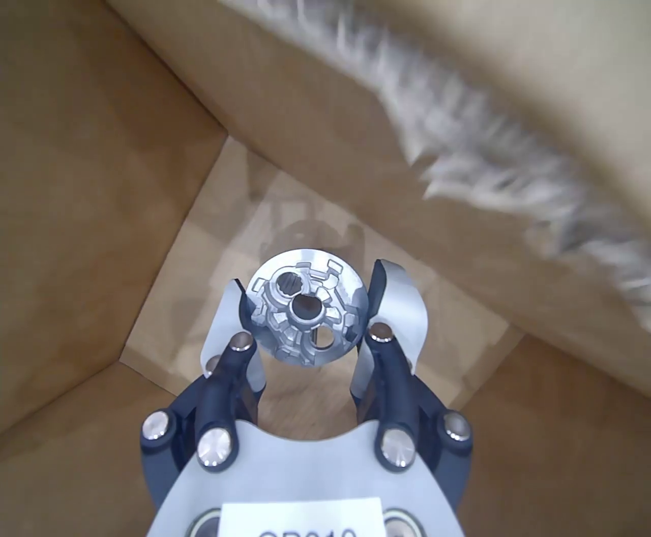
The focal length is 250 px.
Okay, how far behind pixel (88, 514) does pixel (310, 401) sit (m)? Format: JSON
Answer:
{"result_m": 0.096}
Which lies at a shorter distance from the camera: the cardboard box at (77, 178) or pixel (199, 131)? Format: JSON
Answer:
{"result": "cardboard box at (77, 178)"}
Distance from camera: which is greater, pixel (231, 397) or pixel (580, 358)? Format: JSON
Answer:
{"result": "pixel (580, 358)"}
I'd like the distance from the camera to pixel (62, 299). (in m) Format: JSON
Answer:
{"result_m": 0.126}
